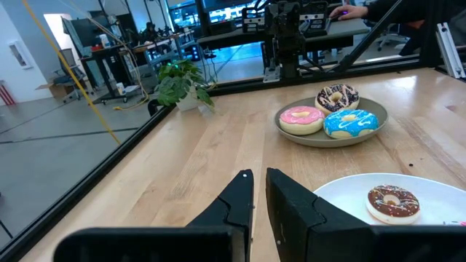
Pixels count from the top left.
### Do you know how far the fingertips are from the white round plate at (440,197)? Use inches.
10.1

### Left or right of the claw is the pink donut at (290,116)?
right

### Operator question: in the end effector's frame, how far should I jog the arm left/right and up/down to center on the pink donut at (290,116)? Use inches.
right: 3.7, down: 2.7

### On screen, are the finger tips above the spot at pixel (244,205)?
yes

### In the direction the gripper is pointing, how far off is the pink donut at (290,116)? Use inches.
13.4

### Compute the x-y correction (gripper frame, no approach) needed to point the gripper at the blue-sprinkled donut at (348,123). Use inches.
right: 6.9, down: 2.4

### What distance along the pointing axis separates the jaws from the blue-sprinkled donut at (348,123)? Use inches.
10.6

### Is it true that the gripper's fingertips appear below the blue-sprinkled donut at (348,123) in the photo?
yes

